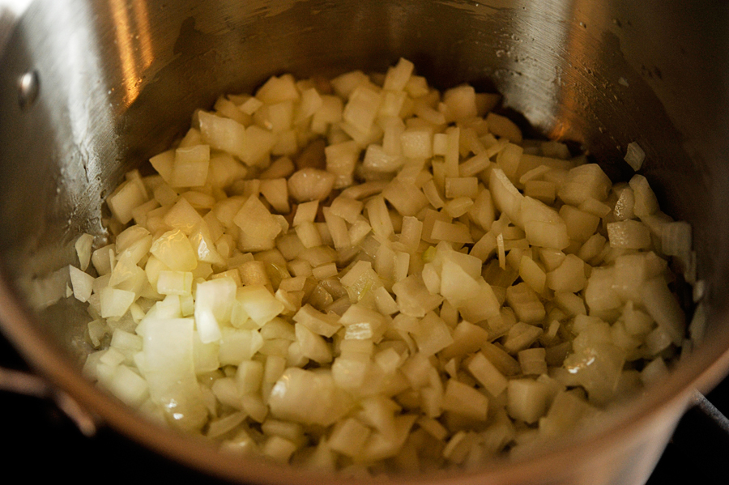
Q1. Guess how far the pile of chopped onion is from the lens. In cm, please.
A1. Approximately 27.0 centimetres.

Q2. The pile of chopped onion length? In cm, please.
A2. Approximately 18.5 centimetres.

